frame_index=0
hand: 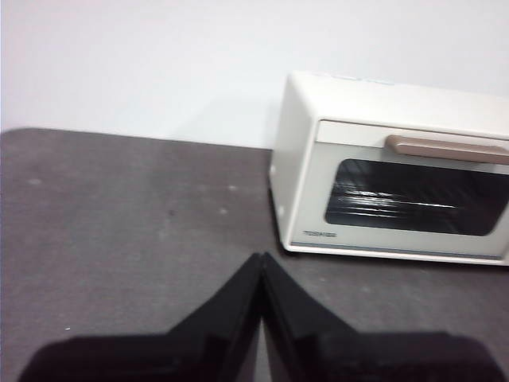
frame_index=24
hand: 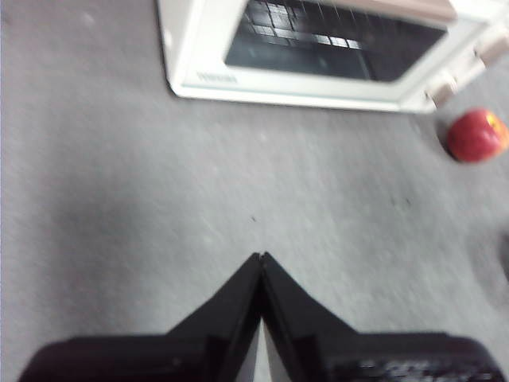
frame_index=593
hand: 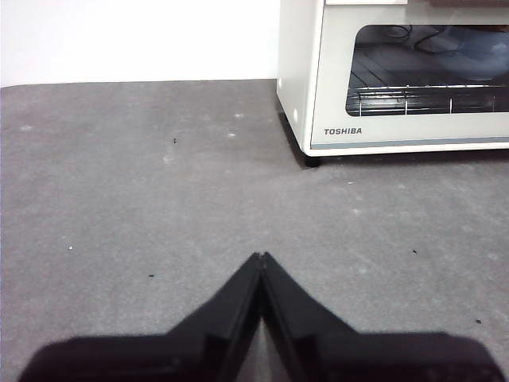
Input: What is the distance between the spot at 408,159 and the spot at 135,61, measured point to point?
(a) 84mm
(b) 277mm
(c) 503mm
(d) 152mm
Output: (c)
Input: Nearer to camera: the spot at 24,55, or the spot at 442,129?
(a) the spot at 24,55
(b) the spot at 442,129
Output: (b)
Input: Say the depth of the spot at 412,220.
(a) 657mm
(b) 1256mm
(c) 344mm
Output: (c)
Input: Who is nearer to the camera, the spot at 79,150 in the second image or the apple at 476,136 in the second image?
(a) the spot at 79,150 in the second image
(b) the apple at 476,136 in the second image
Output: (a)
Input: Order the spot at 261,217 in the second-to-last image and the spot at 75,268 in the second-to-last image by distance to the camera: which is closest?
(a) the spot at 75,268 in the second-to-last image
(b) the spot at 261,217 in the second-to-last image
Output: (a)
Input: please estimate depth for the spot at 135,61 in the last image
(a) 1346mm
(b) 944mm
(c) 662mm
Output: (c)
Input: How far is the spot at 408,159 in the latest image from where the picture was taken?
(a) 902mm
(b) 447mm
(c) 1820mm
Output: (b)
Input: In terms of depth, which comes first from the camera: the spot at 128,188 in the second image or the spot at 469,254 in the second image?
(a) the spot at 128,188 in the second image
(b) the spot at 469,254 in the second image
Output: (a)
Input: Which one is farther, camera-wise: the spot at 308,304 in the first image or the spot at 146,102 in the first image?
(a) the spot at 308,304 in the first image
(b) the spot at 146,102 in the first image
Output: (b)
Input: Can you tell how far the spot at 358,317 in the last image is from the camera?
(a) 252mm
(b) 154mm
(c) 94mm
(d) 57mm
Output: (a)
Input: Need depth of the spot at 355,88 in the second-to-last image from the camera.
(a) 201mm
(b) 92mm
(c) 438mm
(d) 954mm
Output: (c)
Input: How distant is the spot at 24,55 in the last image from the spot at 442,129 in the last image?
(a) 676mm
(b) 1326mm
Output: (a)
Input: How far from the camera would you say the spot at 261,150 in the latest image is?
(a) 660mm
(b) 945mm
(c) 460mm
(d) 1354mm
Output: (c)
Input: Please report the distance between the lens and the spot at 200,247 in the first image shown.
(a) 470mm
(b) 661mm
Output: (a)
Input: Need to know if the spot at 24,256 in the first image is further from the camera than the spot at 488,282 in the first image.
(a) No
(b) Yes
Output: (a)
